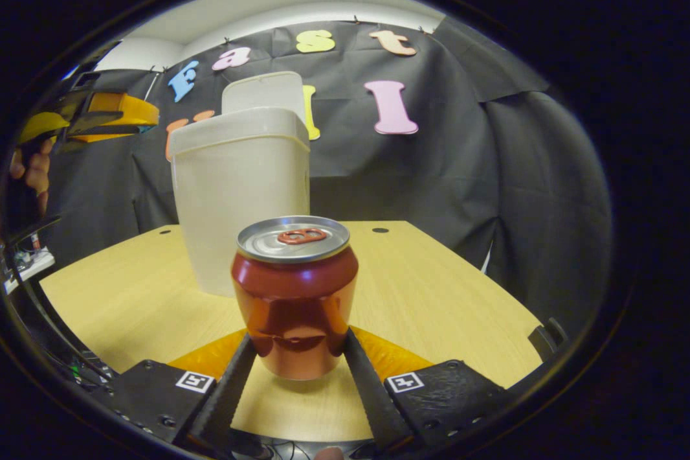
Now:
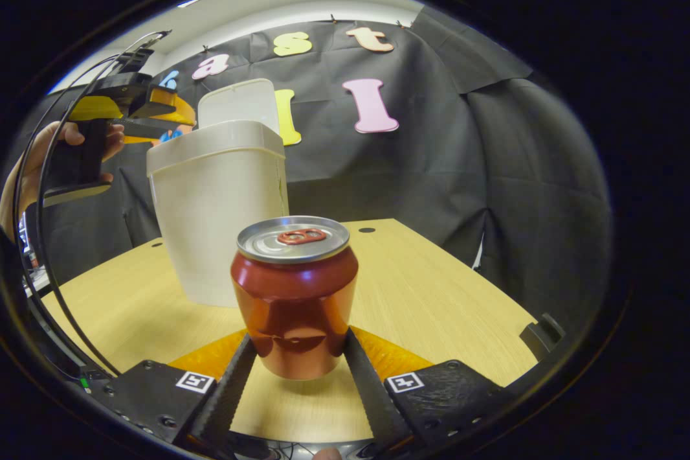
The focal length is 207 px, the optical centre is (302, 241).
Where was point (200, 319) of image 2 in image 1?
[212, 310]
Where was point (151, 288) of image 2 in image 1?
[158, 276]
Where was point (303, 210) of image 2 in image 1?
[321, 205]
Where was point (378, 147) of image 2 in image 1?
[396, 149]
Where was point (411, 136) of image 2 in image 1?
[429, 140]
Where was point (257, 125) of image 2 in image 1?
[290, 113]
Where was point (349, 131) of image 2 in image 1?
[368, 131]
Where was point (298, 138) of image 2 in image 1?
[317, 134]
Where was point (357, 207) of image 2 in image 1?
[372, 206]
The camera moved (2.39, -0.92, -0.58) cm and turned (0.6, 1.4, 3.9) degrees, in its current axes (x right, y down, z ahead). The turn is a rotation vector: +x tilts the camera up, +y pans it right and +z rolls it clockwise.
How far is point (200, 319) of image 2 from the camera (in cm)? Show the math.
Match in image 1: (212, 310)
Lens distortion: too large to triangulate
Depth by eye ~ 26.6 cm
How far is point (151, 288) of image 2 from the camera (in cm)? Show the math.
Match in image 1: (158, 276)
Lens distortion: too large to triangulate
Depth by eye ~ 35.8 cm
